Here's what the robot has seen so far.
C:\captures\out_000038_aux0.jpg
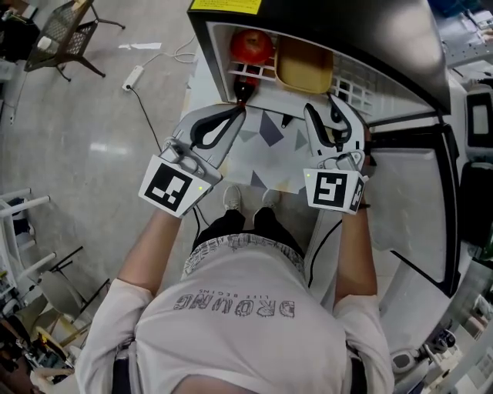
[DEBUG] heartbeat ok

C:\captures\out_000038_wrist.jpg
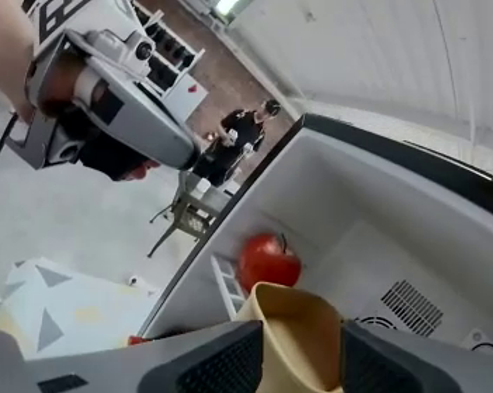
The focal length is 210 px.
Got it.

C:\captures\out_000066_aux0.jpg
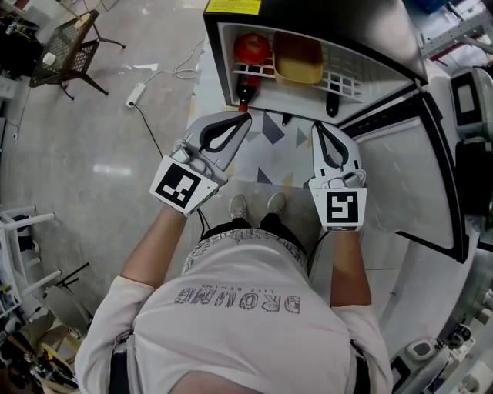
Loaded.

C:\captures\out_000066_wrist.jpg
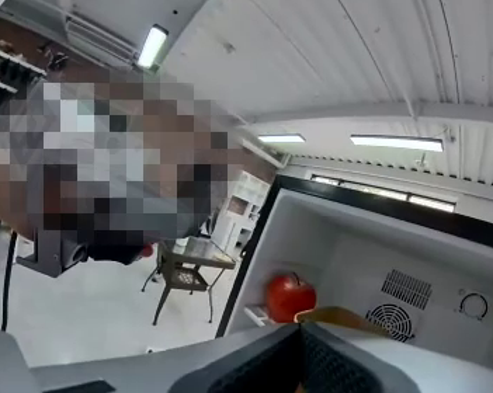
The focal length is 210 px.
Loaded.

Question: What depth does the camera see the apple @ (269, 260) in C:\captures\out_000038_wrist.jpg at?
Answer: 239 mm

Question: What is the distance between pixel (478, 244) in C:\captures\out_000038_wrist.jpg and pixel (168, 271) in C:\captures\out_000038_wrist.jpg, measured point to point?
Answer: 1889 mm

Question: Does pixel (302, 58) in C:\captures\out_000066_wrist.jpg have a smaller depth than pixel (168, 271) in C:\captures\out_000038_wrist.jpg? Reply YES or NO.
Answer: NO

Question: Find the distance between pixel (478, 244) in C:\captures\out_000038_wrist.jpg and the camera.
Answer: 84 mm

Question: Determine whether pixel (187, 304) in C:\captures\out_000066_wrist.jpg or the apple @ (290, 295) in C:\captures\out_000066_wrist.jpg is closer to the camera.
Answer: the apple @ (290, 295) in C:\captures\out_000066_wrist.jpg

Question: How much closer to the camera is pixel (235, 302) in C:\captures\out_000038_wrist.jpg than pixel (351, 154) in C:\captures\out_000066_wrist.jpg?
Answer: 3466 mm

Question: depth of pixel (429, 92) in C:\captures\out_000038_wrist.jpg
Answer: 1552 mm

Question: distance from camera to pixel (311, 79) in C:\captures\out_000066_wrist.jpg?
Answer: 2372 mm

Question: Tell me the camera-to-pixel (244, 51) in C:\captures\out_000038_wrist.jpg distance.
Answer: 3599 mm

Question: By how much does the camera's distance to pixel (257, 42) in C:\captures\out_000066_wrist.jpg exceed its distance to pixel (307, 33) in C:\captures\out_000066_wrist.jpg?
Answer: 455 mm

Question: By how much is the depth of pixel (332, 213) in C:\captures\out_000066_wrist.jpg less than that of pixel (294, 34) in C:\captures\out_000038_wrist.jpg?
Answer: 2313 mm

